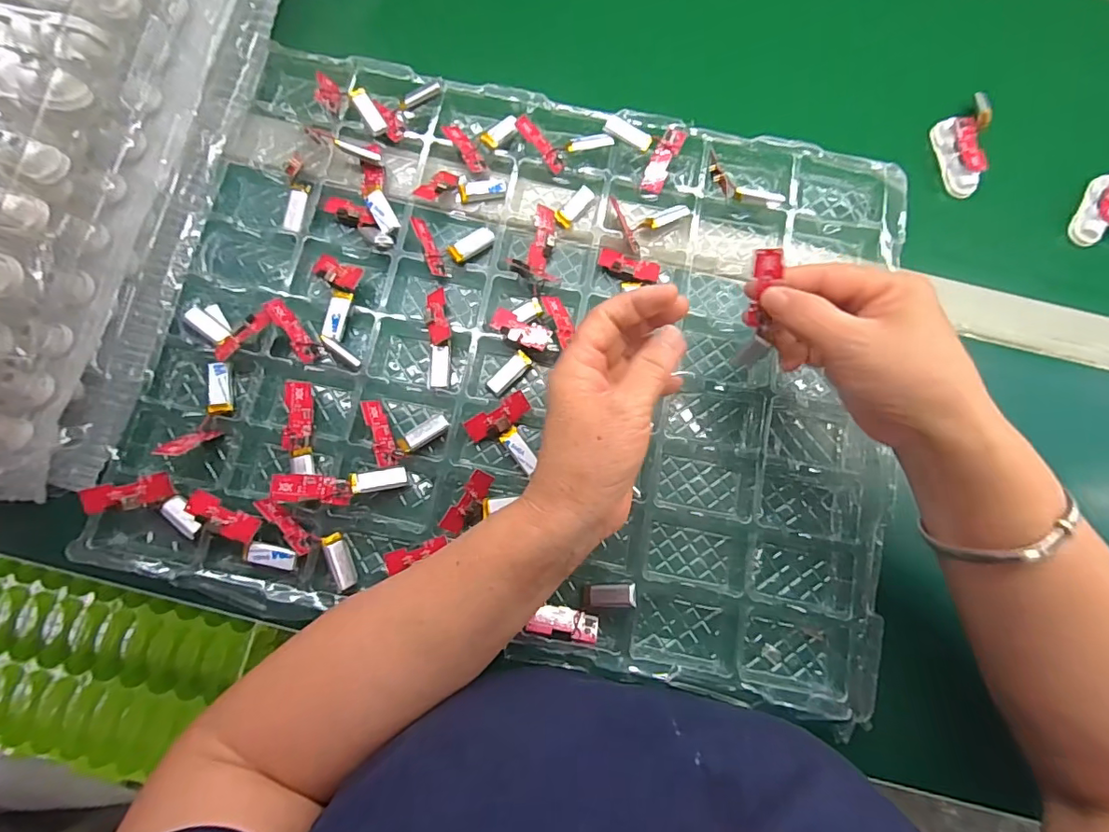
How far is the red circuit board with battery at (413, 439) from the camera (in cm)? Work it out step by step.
Endpoints: (364, 423), (449, 423)
Real span ≈ 5.4 cm
Span in the image = 449 - 364 = 85 px
Focal length ≈ 520 px
Distance from the camera = focal length · real span / span in the image = 520 · 5.4 / 85 = 33.0 cm
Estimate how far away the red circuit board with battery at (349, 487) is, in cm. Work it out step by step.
Endpoints: (268, 492), (408, 483)
Real span ≈ 8.6 cm
Span in the image = √((408 - 268)² + (492 - 483)²) = 140 px
Distance from the camera = focal length · real span / span in the image = 520 · 8.6 / 140 = 31.9 cm
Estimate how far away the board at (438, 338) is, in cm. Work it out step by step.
Endpoints: (437, 288), (441, 389)
Real span ≈ 6.9 cm
Span in the image = √((441 - 437)² + (389 - 288)²) = 101 px
Distance from the camera = focal length · real span / span in the image = 520 · 6.9 / 101 = 35.5 cm
